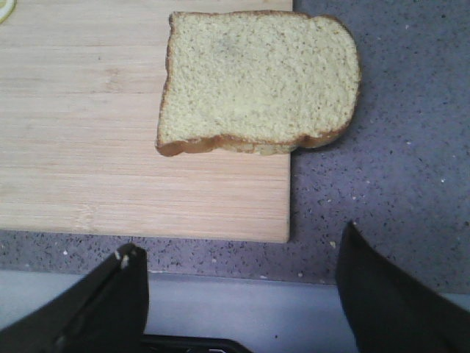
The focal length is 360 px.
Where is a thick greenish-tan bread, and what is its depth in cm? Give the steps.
Location: (263, 82)
Endpoints: (164, 84), (359, 81)
Size in the image = √((359 − 164)² + (84 − 81)²) = 195 px
Physical size ≈ 13.9 cm
Depth = focal length × physical size ÷ size in the image = 360 × 13.9 ÷ 195 = 25.7 cm
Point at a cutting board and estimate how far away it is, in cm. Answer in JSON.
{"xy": [84, 73], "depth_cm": 29.9}
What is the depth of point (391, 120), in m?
0.275
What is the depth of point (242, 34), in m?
0.273
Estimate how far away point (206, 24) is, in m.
0.280
